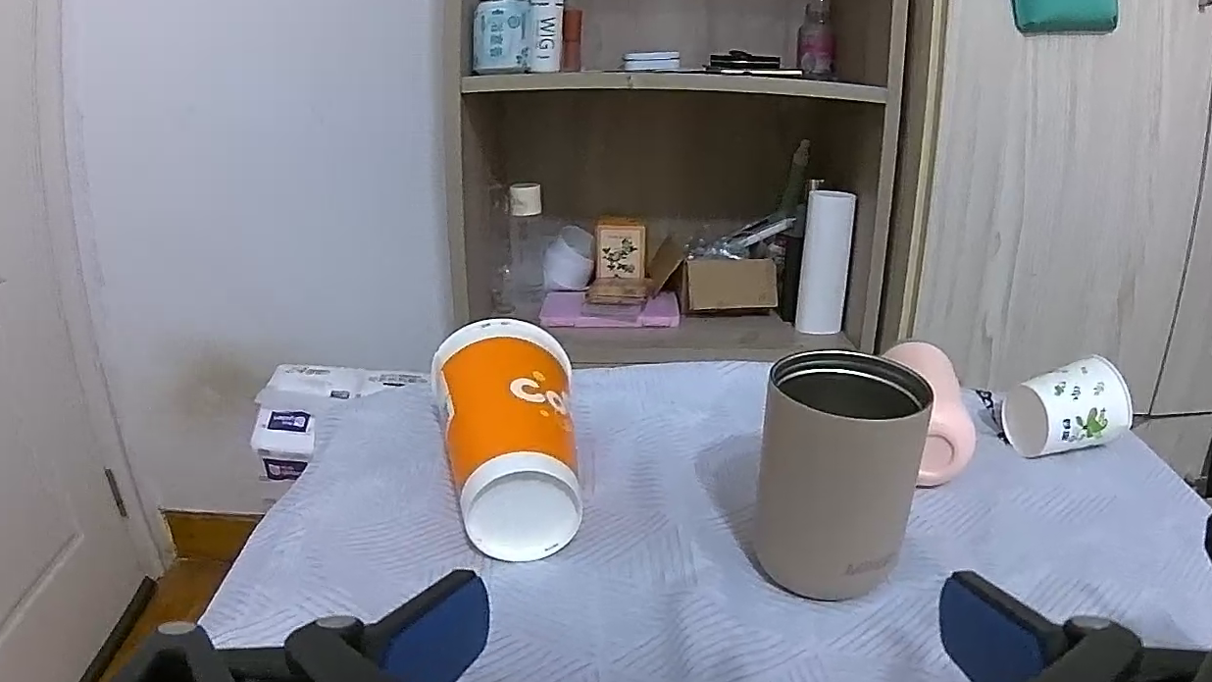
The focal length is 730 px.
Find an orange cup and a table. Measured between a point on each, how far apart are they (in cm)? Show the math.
Orange cup: pixel (511, 441), depth ≈ 33.7 cm
Table: pixel (657, 645), depth ≈ 30.2 cm
Offset in the image plane ≈ 11.2 cm
Depth offset = 33.7 − 30.2 = 3.5 cm
Distance = √(offset in the image plane² + depth offset²) = √(11.2² + 3.5²) = 11.7 cm
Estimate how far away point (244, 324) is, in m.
1.09
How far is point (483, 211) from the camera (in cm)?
82.3
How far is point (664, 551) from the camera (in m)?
0.36
